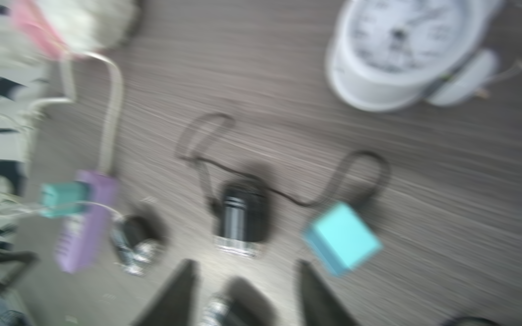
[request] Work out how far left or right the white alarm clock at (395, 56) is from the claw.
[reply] right 9.6 centimeters
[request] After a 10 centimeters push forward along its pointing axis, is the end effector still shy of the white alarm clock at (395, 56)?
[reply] no
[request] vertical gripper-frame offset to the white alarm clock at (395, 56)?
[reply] up 9.3 centimeters
